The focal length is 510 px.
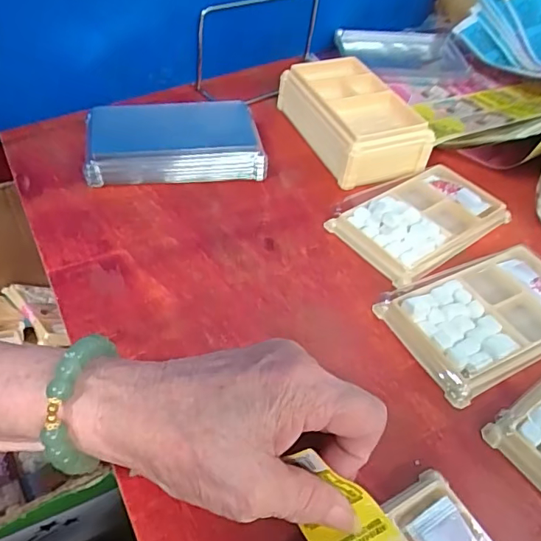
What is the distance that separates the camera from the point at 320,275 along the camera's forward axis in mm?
351

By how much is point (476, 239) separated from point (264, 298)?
181 millimetres

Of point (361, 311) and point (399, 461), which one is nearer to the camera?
point (399, 461)

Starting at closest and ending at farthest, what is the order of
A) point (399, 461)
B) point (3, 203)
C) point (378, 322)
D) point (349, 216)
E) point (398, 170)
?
point (399, 461) < point (378, 322) < point (349, 216) < point (398, 170) < point (3, 203)

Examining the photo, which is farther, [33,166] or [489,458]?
[33,166]

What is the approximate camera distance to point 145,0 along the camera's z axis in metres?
0.375

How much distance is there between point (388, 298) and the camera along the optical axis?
32.7 centimetres

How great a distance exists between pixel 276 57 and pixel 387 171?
241 millimetres

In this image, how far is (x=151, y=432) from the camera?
0.625 feet

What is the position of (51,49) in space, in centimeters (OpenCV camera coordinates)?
(-18.3, -18.5, 42.2)

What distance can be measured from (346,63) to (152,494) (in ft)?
1.380

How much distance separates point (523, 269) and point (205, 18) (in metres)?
0.356

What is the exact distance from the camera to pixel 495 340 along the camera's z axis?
0.312m

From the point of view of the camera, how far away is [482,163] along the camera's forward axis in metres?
0.463

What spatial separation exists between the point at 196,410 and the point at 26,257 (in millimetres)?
481

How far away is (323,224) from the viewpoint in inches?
15.16

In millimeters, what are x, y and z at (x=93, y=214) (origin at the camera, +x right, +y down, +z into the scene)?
(-129, -41, 369)

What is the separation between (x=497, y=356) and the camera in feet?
0.998

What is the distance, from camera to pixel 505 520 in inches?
9.74

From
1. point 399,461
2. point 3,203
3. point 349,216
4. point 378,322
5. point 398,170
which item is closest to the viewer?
point 399,461

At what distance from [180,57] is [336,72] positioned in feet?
0.522

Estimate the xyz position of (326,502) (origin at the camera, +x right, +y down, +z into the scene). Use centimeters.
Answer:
(2.4, 10.0, 21.7)

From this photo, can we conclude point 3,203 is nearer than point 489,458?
No
